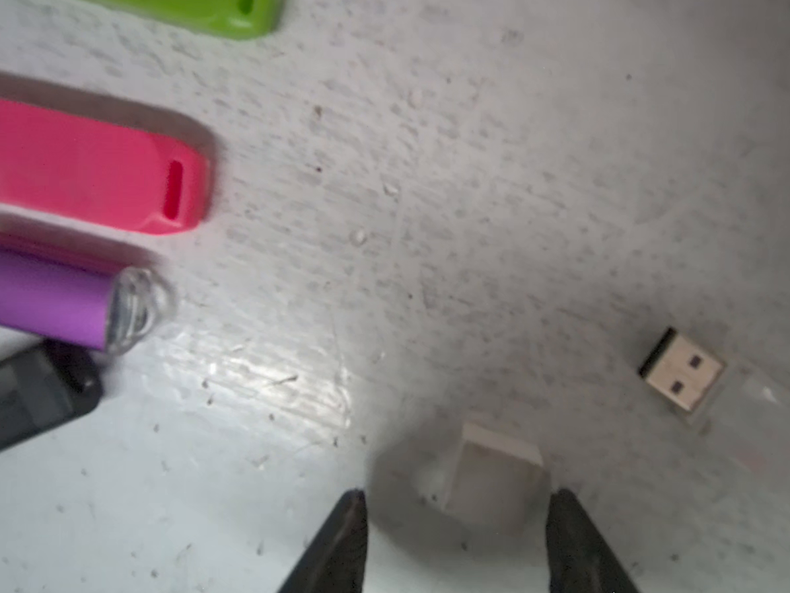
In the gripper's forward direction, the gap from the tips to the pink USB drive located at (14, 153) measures 1.9 cm.
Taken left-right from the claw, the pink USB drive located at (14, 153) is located 8.3 cm left.
